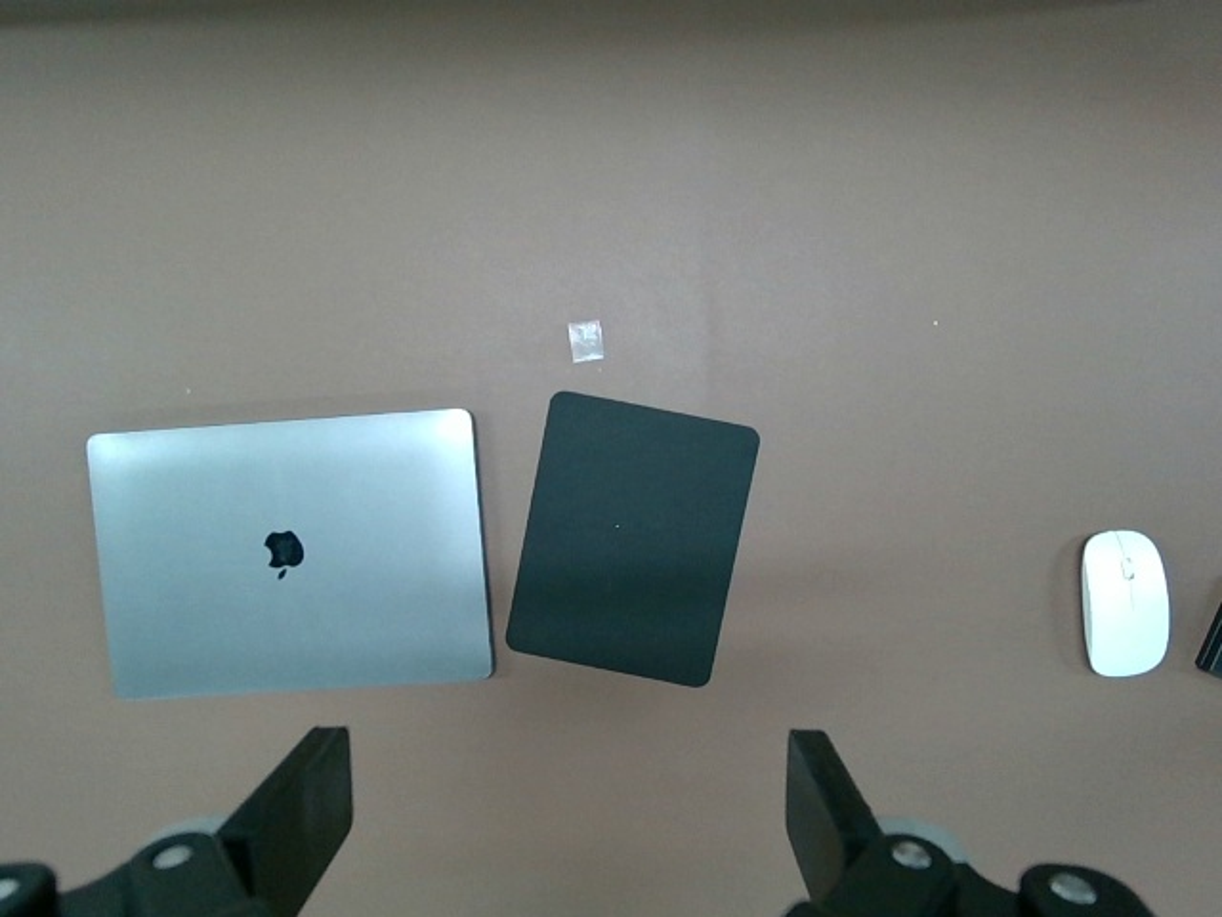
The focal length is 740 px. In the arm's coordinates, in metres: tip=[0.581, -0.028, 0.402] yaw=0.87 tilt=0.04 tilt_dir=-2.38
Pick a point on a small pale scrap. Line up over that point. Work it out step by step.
Small pale scrap: pixel (587, 341)
Spot straight below the gripper: (625, 503)
Gap right in the image ≈ -0.027 m
Gap up in the image ≈ 0.124 m
Image right, in the arm's axes = (cos(yaw), sin(yaw)) = (cos(0.87), sin(0.87)) = (0.645, 0.764)
Image up, in the arm's axes = (-sin(yaw), cos(yaw)) = (-0.764, 0.645)
Move = gap right × image right + gap up × image up = -0.027 × (0.645, 0.764) + 0.124 × (-0.764, 0.645) = (-0.112, 0.059) m
Target = tip + move = (0.581, -0.028) + (-0.112, 0.059) = (0.469, 0.031) m
Distance to move = √((-0.112)² + 0.059²) = 0.127 m
Lined up before moving (within 0.02 m)? 0.127 ≥ 0.02, so no
